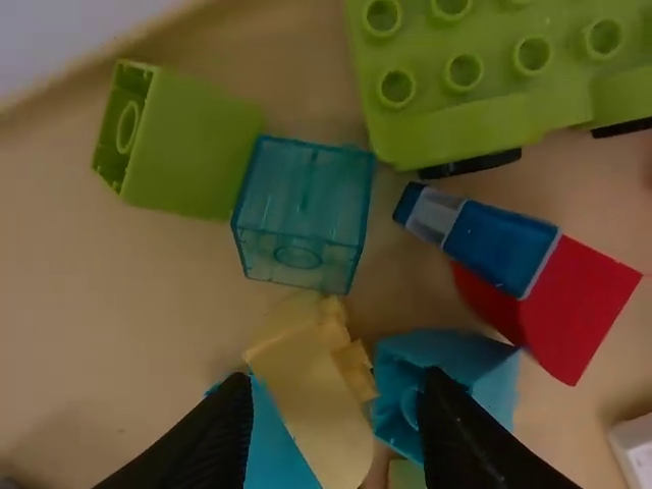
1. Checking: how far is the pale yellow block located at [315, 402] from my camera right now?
~102mm.
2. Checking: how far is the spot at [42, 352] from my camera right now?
~137mm.
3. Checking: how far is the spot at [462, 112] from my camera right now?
~92mm.
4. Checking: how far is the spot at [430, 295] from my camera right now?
~128mm.
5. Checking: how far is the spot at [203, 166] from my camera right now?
~102mm.
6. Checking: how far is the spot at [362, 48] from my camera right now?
~97mm.
